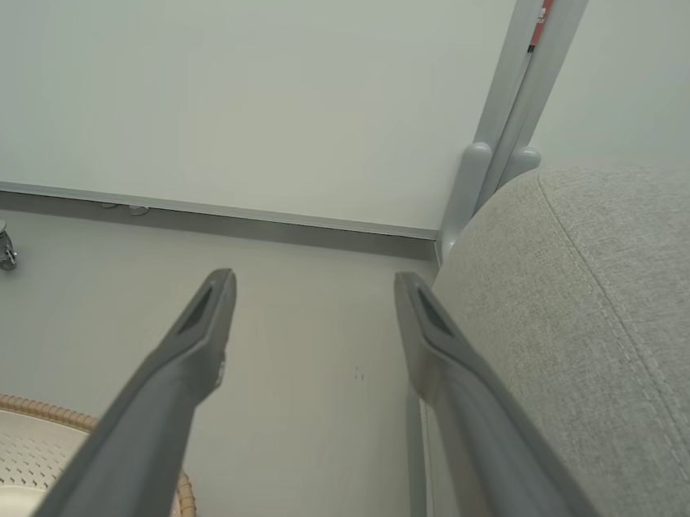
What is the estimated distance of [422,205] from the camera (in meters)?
0.657

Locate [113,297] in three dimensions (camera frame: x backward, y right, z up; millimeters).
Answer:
(-590, -365, -63)

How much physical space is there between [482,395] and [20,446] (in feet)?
1.392

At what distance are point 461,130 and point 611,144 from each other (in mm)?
204

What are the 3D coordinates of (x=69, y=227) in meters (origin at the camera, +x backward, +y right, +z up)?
(-0.707, -0.531, 0.060)

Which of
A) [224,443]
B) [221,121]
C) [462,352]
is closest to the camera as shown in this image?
[462,352]

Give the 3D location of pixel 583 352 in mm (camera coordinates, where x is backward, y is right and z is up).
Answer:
(-208, 116, -46)

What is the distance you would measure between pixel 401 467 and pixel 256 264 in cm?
38.7

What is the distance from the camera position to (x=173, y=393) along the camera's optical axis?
0.238 feet

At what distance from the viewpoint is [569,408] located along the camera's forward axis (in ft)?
0.649

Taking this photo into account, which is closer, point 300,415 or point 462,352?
point 462,352

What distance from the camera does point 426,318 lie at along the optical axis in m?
0.093

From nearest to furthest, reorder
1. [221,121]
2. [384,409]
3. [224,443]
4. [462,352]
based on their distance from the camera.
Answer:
[462,352]
[224,443]
[384,409]
[221,121]

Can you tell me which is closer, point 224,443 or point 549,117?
point 224,443

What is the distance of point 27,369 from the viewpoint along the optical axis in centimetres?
48.1

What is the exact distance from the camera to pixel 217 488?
0.414m

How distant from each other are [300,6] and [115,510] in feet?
1.816

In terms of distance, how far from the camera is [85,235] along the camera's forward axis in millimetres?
694

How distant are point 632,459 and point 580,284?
0.094 metres

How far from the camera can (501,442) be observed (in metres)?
0.067

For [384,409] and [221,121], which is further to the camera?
[221,121]

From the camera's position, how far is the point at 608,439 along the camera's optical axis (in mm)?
177

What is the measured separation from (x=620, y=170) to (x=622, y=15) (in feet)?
1.026
